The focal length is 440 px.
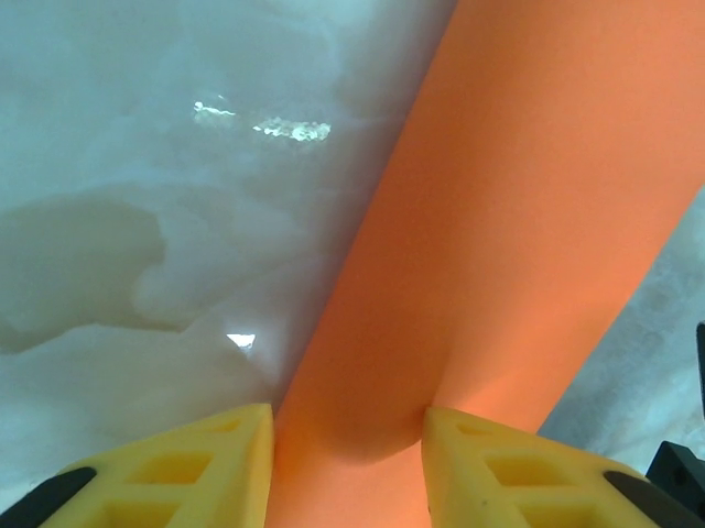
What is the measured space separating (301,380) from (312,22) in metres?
0.071

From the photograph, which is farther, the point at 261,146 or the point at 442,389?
the point at 442,389

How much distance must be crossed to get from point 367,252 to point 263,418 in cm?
3.8

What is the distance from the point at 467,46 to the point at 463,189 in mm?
26

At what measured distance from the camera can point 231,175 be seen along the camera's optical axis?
76mm

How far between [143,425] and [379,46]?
0.088m

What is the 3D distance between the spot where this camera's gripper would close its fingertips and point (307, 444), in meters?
0.012

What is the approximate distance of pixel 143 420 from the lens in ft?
0.289

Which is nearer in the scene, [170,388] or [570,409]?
[170,388]

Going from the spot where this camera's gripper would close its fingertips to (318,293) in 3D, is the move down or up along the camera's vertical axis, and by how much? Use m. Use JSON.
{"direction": "up", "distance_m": 0.029}

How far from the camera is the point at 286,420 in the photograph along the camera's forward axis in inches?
3.86

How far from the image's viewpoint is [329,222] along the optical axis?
9.0 cm

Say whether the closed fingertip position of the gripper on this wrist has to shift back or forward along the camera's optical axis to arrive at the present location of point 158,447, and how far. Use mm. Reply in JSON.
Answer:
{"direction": "back", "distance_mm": 23}

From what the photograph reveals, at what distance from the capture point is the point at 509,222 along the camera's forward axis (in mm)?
94

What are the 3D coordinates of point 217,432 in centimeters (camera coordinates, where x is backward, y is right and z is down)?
(-7.6, -2.3, 2.9)

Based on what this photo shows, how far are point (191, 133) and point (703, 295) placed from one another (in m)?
0.225

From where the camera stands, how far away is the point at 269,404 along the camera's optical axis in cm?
9.2

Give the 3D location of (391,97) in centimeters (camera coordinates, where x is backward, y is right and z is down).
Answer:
(-8.5, 0.9, -3.3)

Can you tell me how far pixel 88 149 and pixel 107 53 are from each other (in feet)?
0.046

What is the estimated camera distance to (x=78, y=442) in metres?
0.083

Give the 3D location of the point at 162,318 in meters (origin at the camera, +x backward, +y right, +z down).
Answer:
(-0.081, -0.034, 0.010)

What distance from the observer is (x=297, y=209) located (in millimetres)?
85

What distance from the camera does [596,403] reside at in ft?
0.609

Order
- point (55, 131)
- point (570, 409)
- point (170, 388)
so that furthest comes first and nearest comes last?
point (570, 409)
point (170, 388)
point (55, 131)

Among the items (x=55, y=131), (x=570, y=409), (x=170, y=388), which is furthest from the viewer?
(x=570, y=409)

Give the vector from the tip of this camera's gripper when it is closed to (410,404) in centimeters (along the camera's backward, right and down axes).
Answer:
(-0.6, 1.4, -0.3)

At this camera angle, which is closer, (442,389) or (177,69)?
(177,69)
